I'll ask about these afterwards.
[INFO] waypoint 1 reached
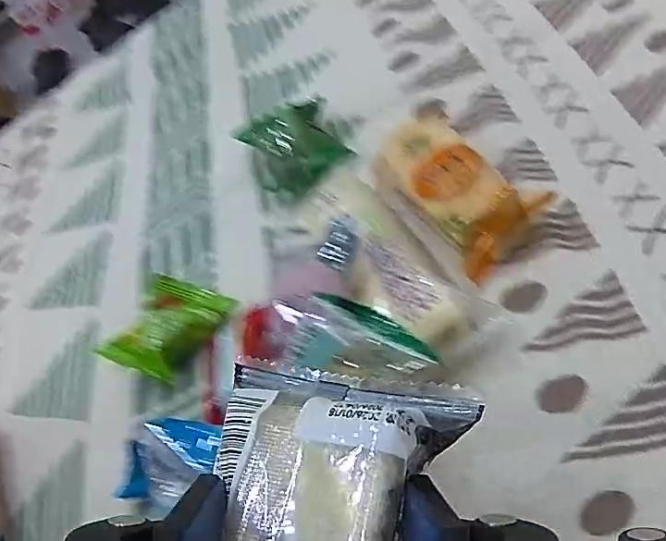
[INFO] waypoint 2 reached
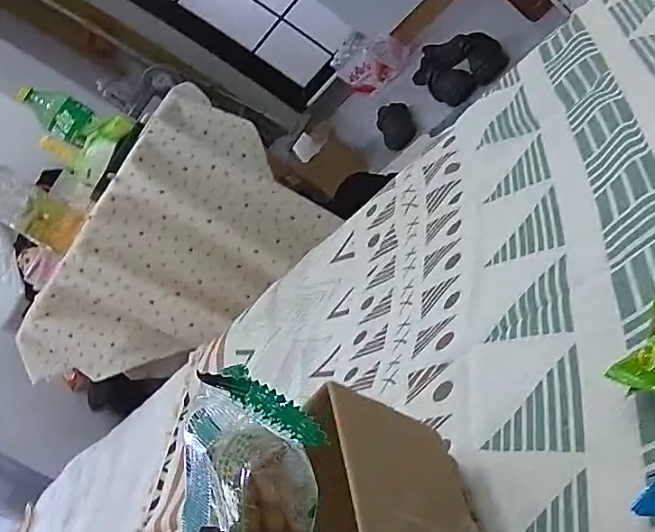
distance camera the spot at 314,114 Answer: 126.4 inches
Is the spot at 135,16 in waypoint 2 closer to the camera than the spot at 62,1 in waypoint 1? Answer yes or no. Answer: no
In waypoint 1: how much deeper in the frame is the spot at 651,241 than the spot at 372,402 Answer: 4.0 inches
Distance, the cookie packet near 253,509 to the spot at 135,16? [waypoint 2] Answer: 135.8 inches
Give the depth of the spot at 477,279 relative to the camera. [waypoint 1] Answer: 10.0 inches
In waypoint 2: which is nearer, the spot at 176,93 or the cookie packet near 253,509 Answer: the cookie packet near 253,509
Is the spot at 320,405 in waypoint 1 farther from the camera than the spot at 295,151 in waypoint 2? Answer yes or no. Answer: no
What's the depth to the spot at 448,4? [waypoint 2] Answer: 98.2 inches
